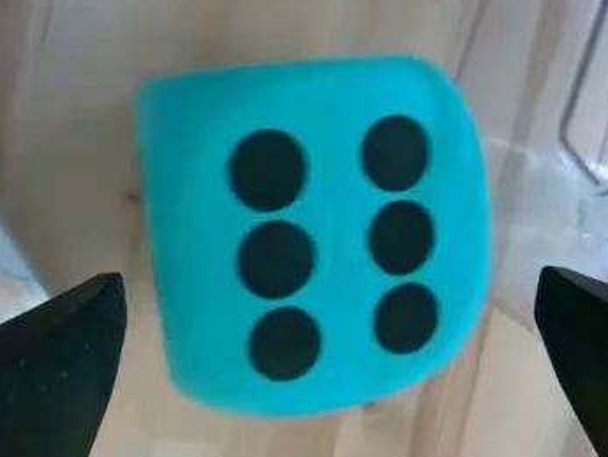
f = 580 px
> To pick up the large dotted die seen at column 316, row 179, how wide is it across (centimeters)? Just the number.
7.7
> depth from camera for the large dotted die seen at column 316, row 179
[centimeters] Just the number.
12.2
